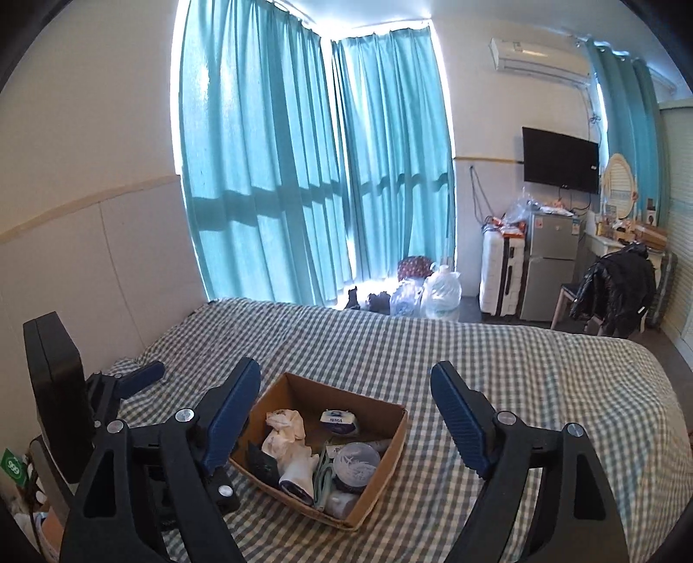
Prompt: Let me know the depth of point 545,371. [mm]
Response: I'd estimate 417 mm.

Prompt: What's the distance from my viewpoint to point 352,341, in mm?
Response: Around 621 mm.

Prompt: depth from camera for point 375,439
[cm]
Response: It's about 39.6 cm away.

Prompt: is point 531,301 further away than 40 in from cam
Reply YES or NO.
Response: YES

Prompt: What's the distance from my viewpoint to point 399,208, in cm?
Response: Somewhere near 221.7 cm.

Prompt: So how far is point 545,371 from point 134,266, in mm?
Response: Best guess: 1103 mm.

